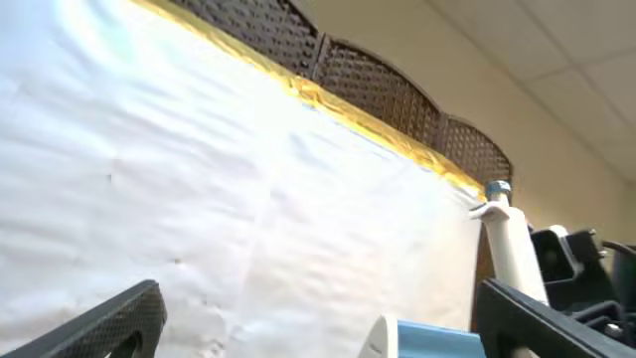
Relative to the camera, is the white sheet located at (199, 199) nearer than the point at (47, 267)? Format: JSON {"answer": false}
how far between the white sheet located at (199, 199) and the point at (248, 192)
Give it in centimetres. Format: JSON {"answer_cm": 10.7}
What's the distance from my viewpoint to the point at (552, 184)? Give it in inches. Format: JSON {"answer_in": 100.3}
